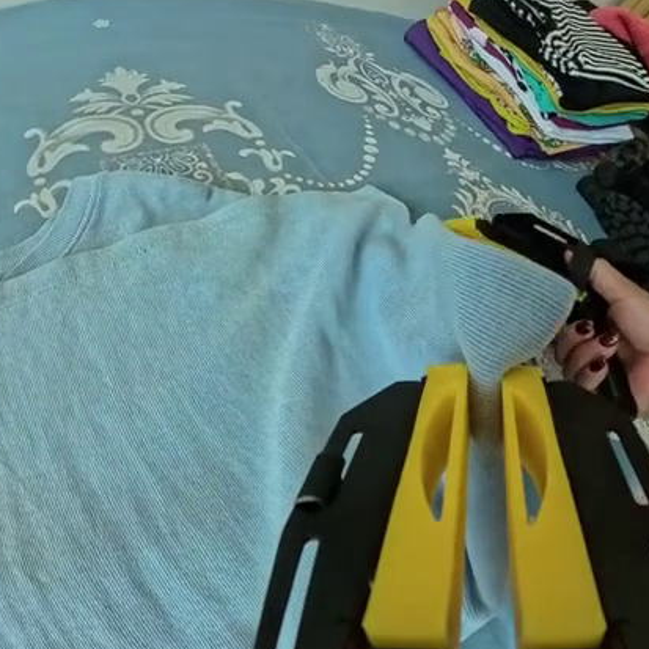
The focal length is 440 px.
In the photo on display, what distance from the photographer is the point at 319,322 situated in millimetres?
416

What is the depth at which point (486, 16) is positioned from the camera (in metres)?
0.766

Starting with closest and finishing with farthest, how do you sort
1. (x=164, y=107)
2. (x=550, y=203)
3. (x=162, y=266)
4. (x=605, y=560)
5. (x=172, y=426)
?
(x=605, y=560) → (x=172, y=426) → (x=162, y=266) → (x=164, y=107) → (x=550, y=203)

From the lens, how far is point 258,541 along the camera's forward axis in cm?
27.9

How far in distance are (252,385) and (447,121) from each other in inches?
25.39

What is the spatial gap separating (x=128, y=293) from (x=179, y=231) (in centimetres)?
8.6

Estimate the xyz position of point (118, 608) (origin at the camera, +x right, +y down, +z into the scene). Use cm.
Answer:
(-14.0, 16.0, 22.9)

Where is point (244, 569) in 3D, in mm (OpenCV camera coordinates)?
(-61, 152, 262)

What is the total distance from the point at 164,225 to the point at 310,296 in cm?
16.0

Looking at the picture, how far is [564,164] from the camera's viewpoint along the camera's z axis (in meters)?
0.840

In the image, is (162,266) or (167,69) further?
(167,69)

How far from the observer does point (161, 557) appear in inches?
10.10

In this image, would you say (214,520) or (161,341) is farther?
(161,341)

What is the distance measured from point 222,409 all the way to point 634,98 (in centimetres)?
99.8

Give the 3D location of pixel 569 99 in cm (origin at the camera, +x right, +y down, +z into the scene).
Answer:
(42.0, -44.3, 68.7)

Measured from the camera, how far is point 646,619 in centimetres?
4.4

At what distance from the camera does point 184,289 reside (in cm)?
39.6

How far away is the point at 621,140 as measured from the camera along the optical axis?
0.842 m

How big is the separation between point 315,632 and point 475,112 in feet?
3.157

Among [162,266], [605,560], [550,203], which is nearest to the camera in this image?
[605,560]

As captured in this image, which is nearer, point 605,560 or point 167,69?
point 605,560

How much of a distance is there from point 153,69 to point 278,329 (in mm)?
464

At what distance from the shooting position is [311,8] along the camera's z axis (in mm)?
881
